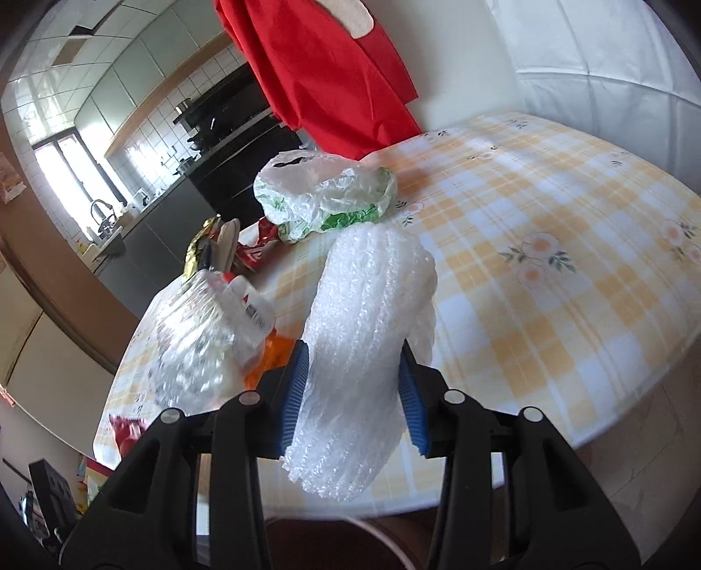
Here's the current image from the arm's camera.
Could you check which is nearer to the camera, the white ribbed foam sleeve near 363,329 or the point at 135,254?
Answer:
The nearer one is the white ribbed foam sleeve near 363,329.
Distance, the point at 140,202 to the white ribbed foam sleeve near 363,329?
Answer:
Best guess: 2919 millimeters.
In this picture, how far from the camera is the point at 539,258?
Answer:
Close to 196 millimeters.
